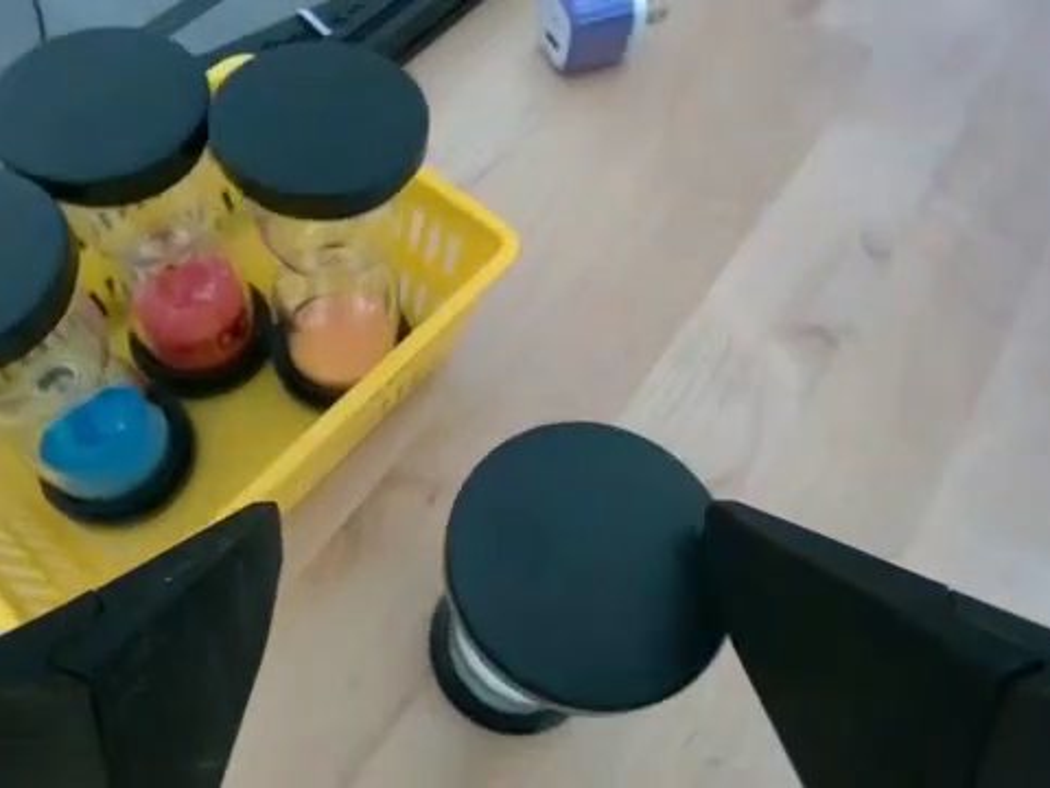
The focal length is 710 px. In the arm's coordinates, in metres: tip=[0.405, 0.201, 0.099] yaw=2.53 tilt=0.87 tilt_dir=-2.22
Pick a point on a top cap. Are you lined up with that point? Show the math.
Top cap: at (99, 101)
Where the gripper would land if lowered vertically: (485, 535)
Gap right in the picture ≈ -0.078 m
Gap up in the picture ≈ 0.089 m
Picture right, in the arm's axes = (cos(yaw), sin(yaw)) = (cos(2.53), sin(2.53)) = (-0.819, 0.574)
Picture up, in the arm's axes = (-sin(yaw), cos(yaw)) = (-0.574, -0.819)
Move = gap right × picture right + gap up × picture up = -0.078 × (-0.819, 0.574) + 0.089 × (-0.574, -0.819) = (0.013, -0.118) m
Goal = tip + move = (0.405, 0.201) + (0.013, -0.118) = (0.418, 0.083) m
Length of the move = √(0.013² + (-0.118)²) = 0.119 m
Lined up (within 0.02 m)? 0.119 ≥ 0.02, so no
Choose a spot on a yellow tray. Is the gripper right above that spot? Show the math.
Yellow tray: at (20, 557)
Where the gripper would land if lowered vertically: (485, 535)
Gap right in the picture ≈ -0.107 m
Gap up in the picture ≈ 0.014 m, after correcting for the viewing angle (in raw pixels, the point is below the landing spot)
Picture right, in the arm's axes = (cos(yaw), sin(yaw)) = (cos(2.53), sin(2.53)) = (-0.819, 0.574)
Picture up, in the arm's axes = (-sin(yaw), cos(yaw)) = (-0.574, -0.819)
Move = gap right × picture right + gap up × picture up = -0.107 × (-0.819, 0.574) + 0.014 × (-0.574, -0.819) = (0.080, -0.073) m
Goal = tip + move = (0.405, 0.201) + (0.080, -0.073) = (0.485, 0.128) m
Length of the move = √(0.080² + (-0.073)²) = 0.108 m
Lined up (within 0.02 m)? 0.108 ≥ 0.02, so no
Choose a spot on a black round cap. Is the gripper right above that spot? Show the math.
Black round cap: at (318, 119)
Where the gripper would land if lowered vertically: (485, 535)
Gap right in the picture ≈ -0.033 m
Gap up in the picture ≈ 0.085 m
Picture right, in the arm's axes = (cos(yaw), sin(yaw)) = (cos(2.53), sin(2.53)) = (-0.819, 0.574)
Picture up, in the arm's axes = (-sin(yaw), cos(yaw)) = (-0.574, -0.819)
Move = gap right × picture right + gap up × picture up = -0.033 × (-0.819, 0.574) + 0.085 × (-0.574, -0.819) = (-0.022, -0.089) m
Goal = tip + move = (0.405, 0.201) + (-0.022, -0.089) = (0.383, 0.112) m
Length of the move = √((-0.022)² + (-0.089)²) = 0.092 m
Lined up (within 0.02 m)? 0.092 ≥ 0.02, so no
